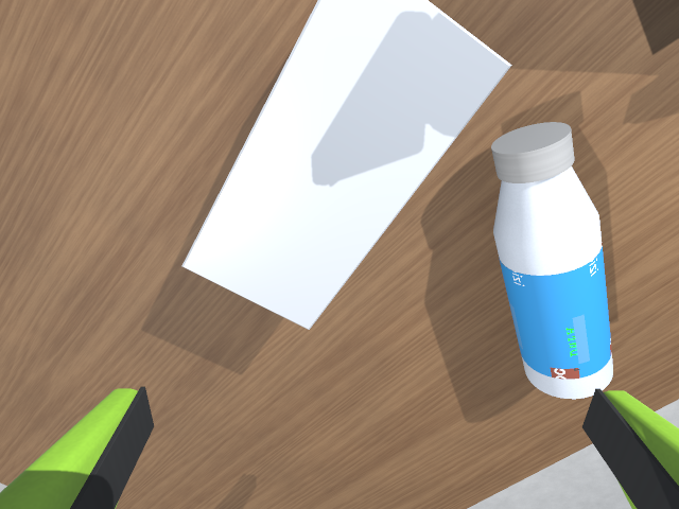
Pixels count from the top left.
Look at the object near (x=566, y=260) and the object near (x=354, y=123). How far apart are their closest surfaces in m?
0.025
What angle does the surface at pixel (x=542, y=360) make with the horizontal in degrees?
45
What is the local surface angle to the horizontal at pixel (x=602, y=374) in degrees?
29
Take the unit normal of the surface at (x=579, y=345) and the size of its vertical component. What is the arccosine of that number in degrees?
2
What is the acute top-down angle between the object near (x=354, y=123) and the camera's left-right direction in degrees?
58
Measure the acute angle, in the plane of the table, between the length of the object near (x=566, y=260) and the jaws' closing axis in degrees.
68
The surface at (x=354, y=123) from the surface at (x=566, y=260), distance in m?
0.106
